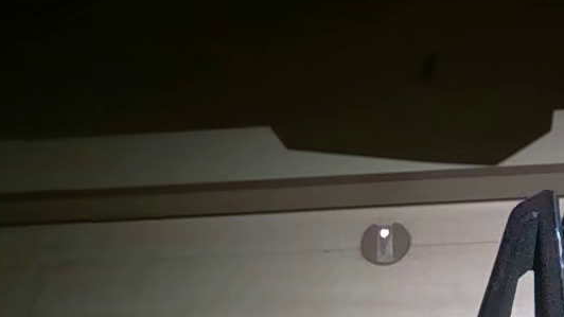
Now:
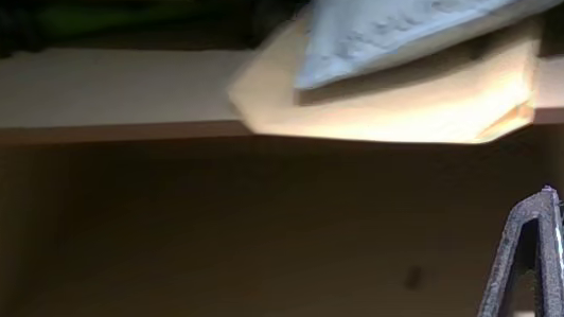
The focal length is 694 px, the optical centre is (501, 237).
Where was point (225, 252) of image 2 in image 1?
[196, 35]
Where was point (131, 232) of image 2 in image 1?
[79, 8]
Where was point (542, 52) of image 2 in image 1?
out of view
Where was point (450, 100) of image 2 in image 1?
out of view
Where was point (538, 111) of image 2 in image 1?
out of view
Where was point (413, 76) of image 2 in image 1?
out of view
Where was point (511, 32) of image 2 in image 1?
out of view
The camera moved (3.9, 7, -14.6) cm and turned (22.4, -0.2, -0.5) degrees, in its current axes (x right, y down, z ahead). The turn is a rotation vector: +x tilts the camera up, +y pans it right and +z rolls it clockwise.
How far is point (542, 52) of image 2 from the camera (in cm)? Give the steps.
In image 1: out of view, so can't triangulate
Depth ≈ 75.5 cm
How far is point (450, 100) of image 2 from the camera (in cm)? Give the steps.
In image 1: out of view, so can't triangulate
Depth ≈ 66.2 cm
